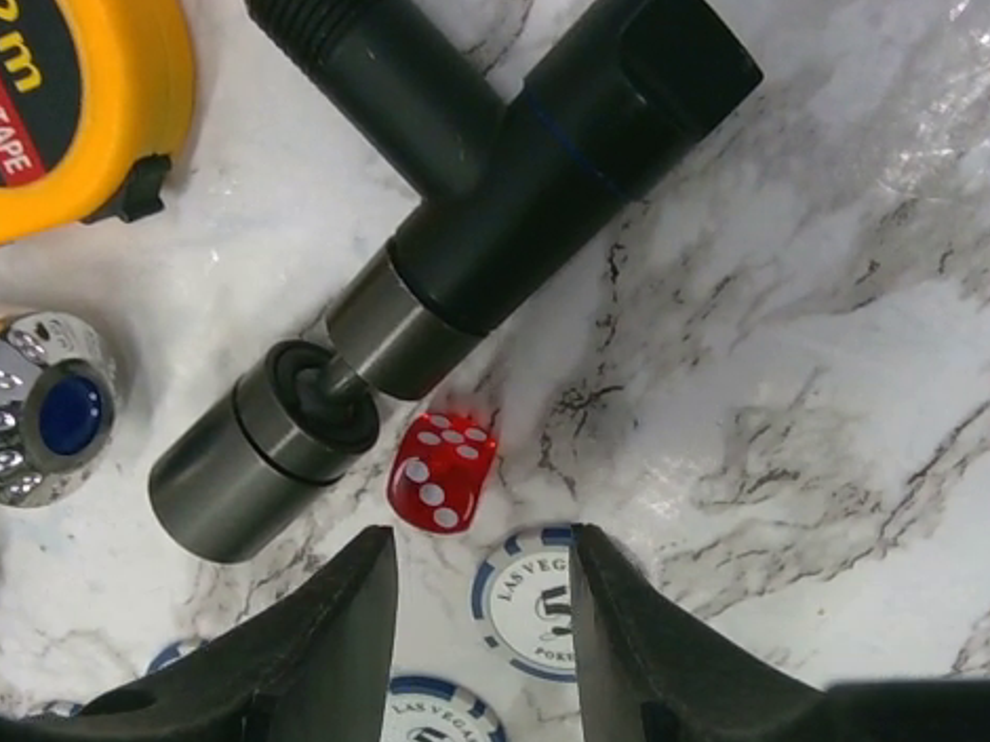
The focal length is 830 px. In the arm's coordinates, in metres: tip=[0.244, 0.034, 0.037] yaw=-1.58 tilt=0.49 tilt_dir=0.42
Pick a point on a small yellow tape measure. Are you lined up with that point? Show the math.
Small yellow tape measure: pixel (17, 60)
Going straight down, the gripper lands at: (514, 482)
Gap right in the image ≈ -0.074 m
Gap up in the image ≈ 0.082 m
Image right, in the arm's axes = (cos(yaw), sin(yaw)) = (cos(-1.58), sin(-1.58)) = (-0.009, -1.000)
Image up, in the arm's axes = (-sin(yaw), cos(yaw)) = (1.000, -0.009)
Move = gap right * image right + gap up * image up = -0.074 * (-0.009, -1.000) + 0.082 * (1.000, -0.009) = (0.083, 0.073) m
New position = tip + move = (0.244, 0.034) + (0.083, 0.073) = (0.327, 0.107) m
Length of the move = sqrt(0.083^2 + 0.073^2) = 0.111 m
Lined up (within 0.02 m)? 0.111 >= 0.02, so no
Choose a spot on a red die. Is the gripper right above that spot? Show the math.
Red die: pixel (443, 464)
Going straight down, the gripper lands at: (514, 482)
Gap right in the image ≈ -0.009 m
Gap up in the image ≈ 0.012 m
Image right, in the arm's axes = (cos(yaw), sin(yaw)) = (cos(-1.58), sin(-1.58)) = (-0.009, -1.000)
Image up, in the arm's axes = (-sin(yaw), cos(yaw)) = (1.000, -0.009)
Move = gap right * image right + gap up * image up = -0.009 * (-0.009, -1.000) + 0.012 * (1.000, -0.009) = (0.012, 0.009) m
New position = tip + move = (0.244, 0.034) + (0.012, 0.009) = (0.256, 0.043) m
Length of the move = sqrt(0.012^2 + 0.009^2) = 0.015 m
Lined up (within 0.02 m)? 0.015 < 0.02, so yes
